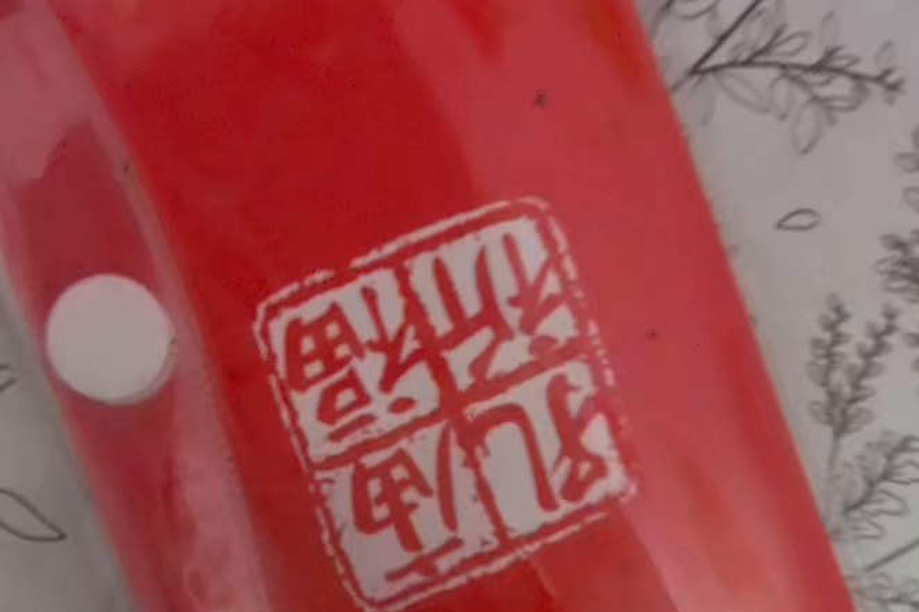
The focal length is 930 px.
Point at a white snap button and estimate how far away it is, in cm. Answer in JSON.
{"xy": [110, 325], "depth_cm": 9.8}
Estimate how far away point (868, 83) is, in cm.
12.2
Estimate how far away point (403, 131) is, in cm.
10.5
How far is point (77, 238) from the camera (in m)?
0.099
